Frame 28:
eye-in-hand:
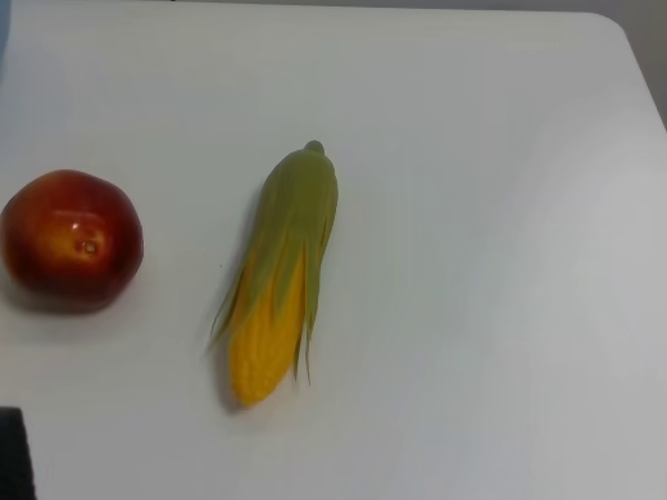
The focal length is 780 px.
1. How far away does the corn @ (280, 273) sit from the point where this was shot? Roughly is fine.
17 inches
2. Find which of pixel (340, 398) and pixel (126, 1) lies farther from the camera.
pixel (126, 1)
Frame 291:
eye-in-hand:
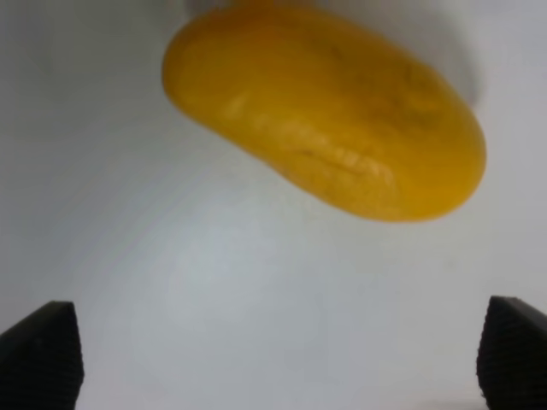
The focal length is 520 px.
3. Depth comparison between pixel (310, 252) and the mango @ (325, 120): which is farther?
pixel (310, 252)
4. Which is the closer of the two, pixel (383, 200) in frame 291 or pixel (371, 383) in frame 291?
pixel (383, 200) in frame 291
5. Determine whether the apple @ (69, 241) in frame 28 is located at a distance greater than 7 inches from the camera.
yes
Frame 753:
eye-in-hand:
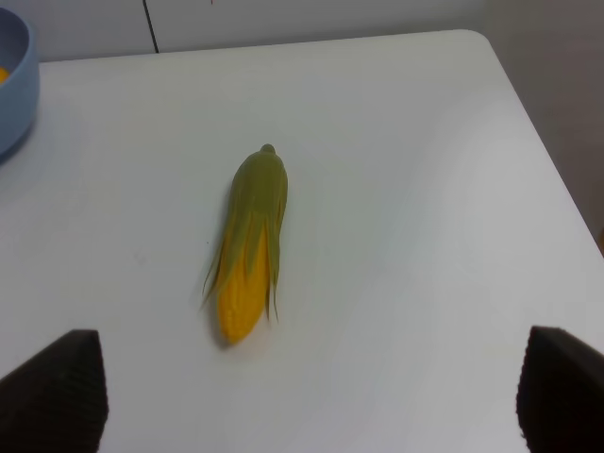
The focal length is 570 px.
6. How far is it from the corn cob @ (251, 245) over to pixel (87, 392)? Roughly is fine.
13 inches
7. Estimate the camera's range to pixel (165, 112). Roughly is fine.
24 inches
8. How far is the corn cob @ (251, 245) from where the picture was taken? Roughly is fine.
18 inches
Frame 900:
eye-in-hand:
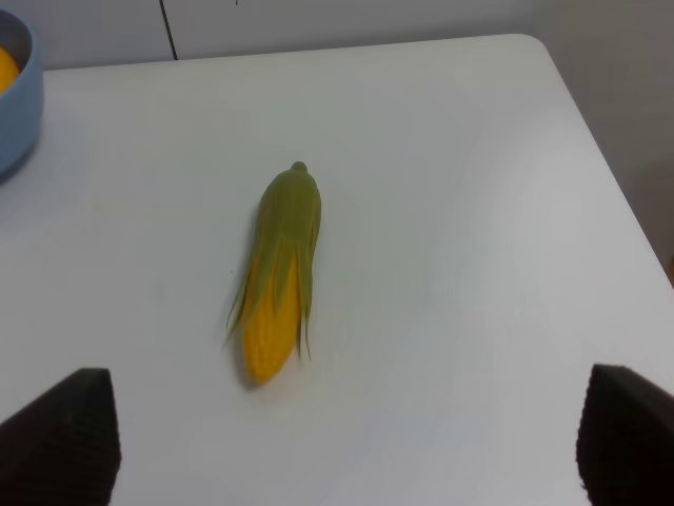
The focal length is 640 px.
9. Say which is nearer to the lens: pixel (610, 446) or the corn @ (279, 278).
pixel (610, 446)
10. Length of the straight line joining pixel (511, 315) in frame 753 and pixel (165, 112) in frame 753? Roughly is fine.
16 inches
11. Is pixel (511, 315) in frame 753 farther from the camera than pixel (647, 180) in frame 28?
no
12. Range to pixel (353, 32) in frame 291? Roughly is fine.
7 inches
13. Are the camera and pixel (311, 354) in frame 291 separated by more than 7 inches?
yes
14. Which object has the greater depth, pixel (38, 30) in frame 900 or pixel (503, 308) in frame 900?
pixel (38, 30) in frame 900
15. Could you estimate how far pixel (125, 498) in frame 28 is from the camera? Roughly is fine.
16 inches
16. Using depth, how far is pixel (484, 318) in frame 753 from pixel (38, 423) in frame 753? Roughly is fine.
16 inches
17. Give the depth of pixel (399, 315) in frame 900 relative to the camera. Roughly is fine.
19 inches
